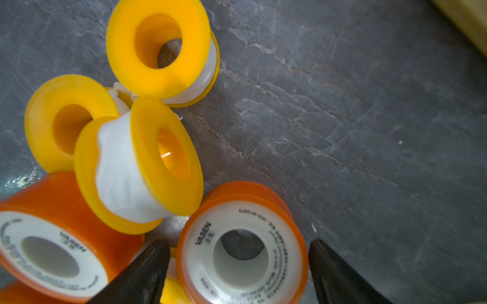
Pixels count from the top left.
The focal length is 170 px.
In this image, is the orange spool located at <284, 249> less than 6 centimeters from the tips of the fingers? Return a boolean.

True

